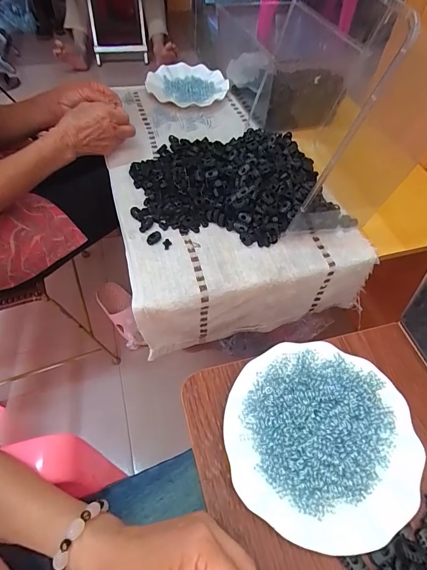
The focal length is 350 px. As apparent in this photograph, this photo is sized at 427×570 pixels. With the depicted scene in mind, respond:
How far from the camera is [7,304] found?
0.629 m

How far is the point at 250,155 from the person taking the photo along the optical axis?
0.600m

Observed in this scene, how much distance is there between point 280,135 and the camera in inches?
25.75

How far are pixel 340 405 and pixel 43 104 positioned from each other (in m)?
0.689

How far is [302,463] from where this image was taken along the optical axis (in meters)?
0.315

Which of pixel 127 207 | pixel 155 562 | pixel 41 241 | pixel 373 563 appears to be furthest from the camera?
pixel 41 241

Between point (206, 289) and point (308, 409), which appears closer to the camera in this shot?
point (308, 409)

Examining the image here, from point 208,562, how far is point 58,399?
748 mm

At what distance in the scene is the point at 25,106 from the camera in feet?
2.111

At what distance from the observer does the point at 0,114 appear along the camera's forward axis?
65.5 cm

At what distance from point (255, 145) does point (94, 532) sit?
22.85 inches

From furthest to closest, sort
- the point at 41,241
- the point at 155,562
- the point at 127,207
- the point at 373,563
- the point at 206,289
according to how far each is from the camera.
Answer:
the point at 41,241
the point at 127,207
the point at 206,289
the point at 373,563
the point at 155,562

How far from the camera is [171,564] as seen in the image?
0.240 m

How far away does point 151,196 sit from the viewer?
568 mm

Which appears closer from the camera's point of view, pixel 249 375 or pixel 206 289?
pixel 249 375

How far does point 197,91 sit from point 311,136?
27.0 cm

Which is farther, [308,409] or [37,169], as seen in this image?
[37,169]

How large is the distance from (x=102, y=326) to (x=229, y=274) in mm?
576

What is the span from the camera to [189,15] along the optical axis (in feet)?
5.958

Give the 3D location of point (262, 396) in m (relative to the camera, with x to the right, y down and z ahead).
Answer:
(0.049, 0.112, 0.350)

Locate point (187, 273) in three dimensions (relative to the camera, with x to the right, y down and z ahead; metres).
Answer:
(-0.036, -0.017, 0.493)

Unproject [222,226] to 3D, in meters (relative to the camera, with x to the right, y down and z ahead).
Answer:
(0.015, -0.091, 0.544)

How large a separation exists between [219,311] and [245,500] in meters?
0.260
